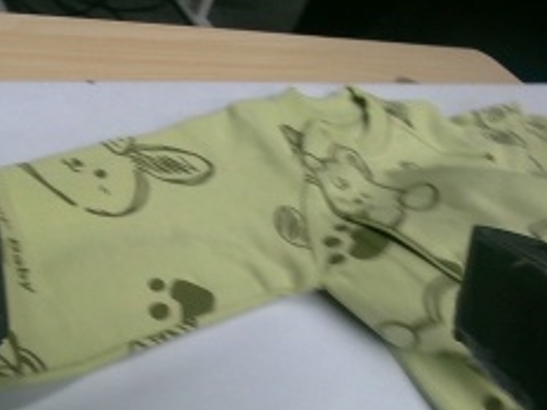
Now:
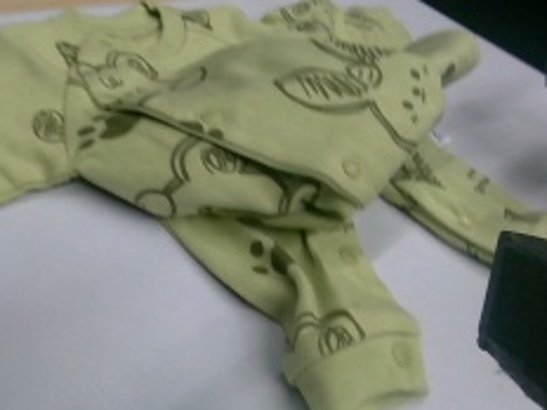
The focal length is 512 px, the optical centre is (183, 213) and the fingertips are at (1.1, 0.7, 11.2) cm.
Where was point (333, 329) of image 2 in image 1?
out of view
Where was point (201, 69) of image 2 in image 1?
[428, 185]
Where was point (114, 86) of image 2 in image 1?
[343, 187]
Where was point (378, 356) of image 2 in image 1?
out of view
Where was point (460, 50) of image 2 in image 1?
out of view
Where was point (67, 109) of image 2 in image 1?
[307, 210]
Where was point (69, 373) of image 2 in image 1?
out of view
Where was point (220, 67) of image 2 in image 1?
[456, 192]
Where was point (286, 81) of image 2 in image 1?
[542, 231]
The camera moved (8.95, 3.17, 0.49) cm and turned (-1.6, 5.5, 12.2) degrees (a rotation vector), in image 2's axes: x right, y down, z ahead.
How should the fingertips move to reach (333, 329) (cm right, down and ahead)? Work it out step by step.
In image 1: out of view, so can't triangulate
Depth by eye ≈ 18.2 cm
Right of the camera = (x − centre x) × depth ÷ focal length = (333 − 183) × 18.2 ÷ 512 = 5.3 cm
Down from the camera = (y − centre y) × depth ÷ focal length = (329 − 213) × 18.2 ÷ 512 = 4.1 cm
Offset = (right, down, depth) − fingertips = (5.3, 4.1, 18.2) − (1.1, 0.7, 11.2) = (4.2, 3.4, 7.0) cm
Between the fingers? no
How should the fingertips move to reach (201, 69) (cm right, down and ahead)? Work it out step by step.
In image 1: (428, 185)
Lens distortion: small
Without the rotation = (428, 185) rotated by (1.6, -5.5, -12.2) degrees = (359, 128)
Parallax in x = 359 − 201 = 158 px
Pixels from centre = 359 − 183 = 176 px
Depth = (focal length × move right − pixels from centre × move ahead) ÷ parallax = (512 × 8.95 − 176 × 0.49) ÷ 158 = (4582.4 − 86.24) ÷ 158 = 4496.16 ÷ 158 = 28.5 cm
Right of the camera = (x − centre x) × depth ÷ focal length = (201 − 183) × 28.5 ÷ 512 = 1.0 cm
Down from the camera = (y − centre y) × depth ÷ focal length = (69 − 213) × 28.5 ÷ 512 = -8.0 cm
Offset = (right, down, depth) − fingertips = (1.0, -8.0, 28.5) − (1.1, 0.7, 11.2) = (-0.1, -8.7, 17.3) cm
Between the fingers? no
